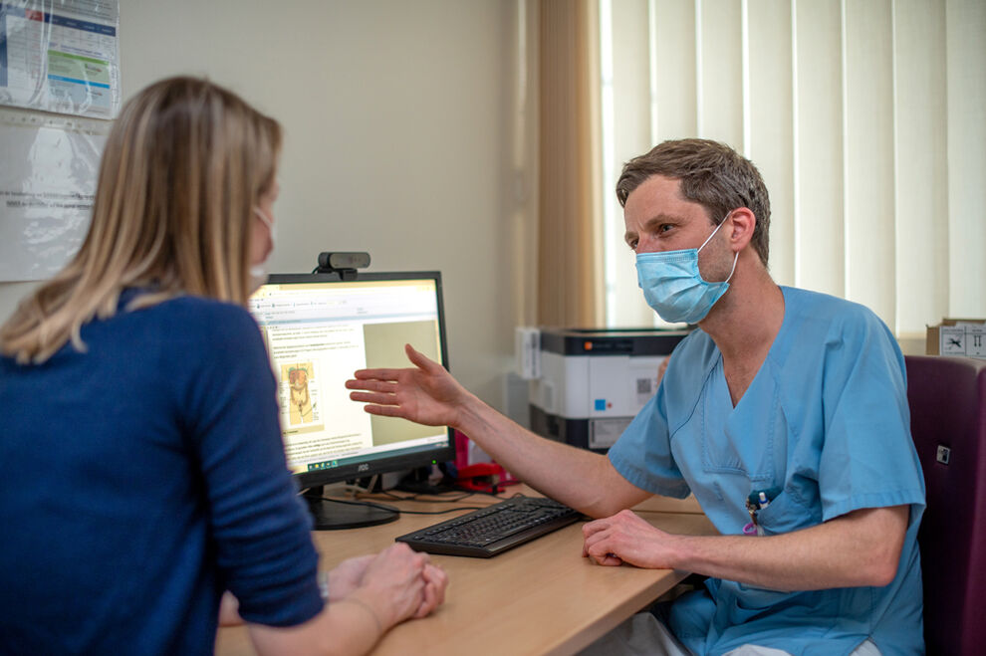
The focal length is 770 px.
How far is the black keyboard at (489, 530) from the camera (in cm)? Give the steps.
Endpoints: (396, 541), (583, 516)
Physical size ≈ 32.7 cm
Size in pixels = sqrt((583 - 396)^2 + (541 - 516)^2) = 189 px
Depth = focal length * physical size / size in pixels = 770 * 32.7 / 189 = 133.2 cm
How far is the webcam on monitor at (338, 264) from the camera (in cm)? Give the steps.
Endpoints: (316, 266), (369, 266)
Physical size ≈ 10.4 cm
Size in pixels = 369 - 316 = 53 px
Depth = focal length * physical size / size in pixels = 770 * 10.4 / 53 = 151.1 cm
